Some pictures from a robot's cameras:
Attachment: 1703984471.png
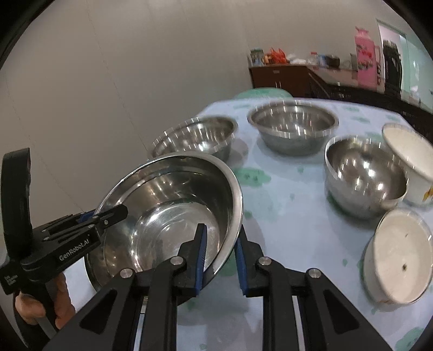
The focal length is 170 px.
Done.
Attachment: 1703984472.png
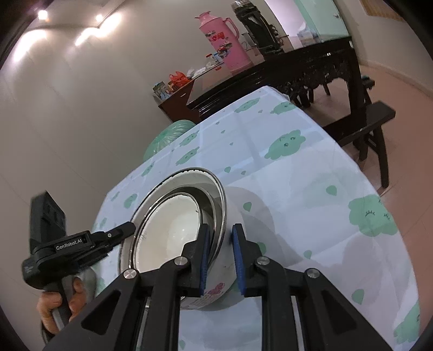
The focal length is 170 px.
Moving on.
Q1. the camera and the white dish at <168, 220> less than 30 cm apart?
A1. Yes

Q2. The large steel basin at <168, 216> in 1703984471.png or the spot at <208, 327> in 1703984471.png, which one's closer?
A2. the spot at <208, 327> in 1703984471.png

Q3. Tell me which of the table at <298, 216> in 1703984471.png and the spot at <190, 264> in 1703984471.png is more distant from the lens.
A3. The table at <298, 216> in 1703984471.png is further.

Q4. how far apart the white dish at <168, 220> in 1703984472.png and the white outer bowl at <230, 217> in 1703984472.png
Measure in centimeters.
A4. About 9.2 cm, straight-line.

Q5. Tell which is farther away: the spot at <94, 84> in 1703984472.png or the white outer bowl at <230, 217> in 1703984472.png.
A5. That's the spot at <94, 84> in 1703984472.png.

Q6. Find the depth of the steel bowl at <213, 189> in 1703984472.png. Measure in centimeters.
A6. I'd say 14.9 cm.

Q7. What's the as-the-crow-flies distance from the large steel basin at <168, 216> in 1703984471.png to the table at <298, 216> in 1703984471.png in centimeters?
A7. About 16.1 cm, straight-line.

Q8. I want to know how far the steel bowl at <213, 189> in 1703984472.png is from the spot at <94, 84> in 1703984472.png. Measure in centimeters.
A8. Roughly 191.2 cm in a straight line.

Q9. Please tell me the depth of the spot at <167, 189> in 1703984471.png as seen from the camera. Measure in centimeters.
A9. That's 20.2 cm.

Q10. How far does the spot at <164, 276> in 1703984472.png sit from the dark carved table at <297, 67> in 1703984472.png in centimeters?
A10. roughly 81.9 cm

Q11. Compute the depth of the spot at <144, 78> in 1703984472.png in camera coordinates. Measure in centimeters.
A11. I'd estimate 216.8 cm.

